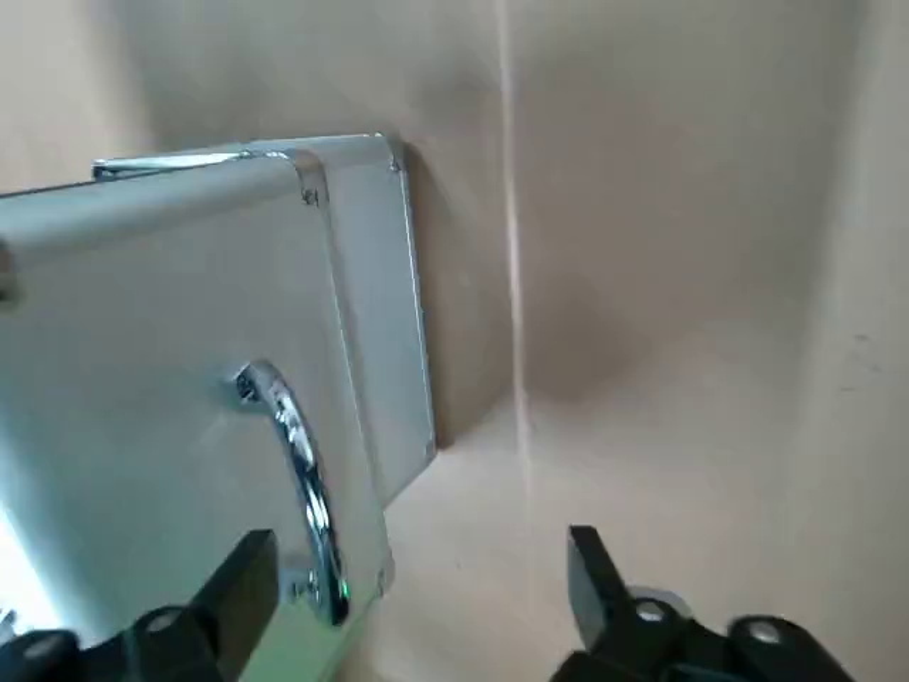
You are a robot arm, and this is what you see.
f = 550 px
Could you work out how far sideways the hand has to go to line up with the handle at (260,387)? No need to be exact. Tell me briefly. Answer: Estimate: 8 centimetres left.
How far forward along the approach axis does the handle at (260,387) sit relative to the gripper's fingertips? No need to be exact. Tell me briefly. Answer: About 9 centimetres, forward only.
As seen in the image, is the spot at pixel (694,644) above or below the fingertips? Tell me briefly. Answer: In the image, the spot at pixel (694,644) is below the fingertips.
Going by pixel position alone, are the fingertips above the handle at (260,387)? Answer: No.
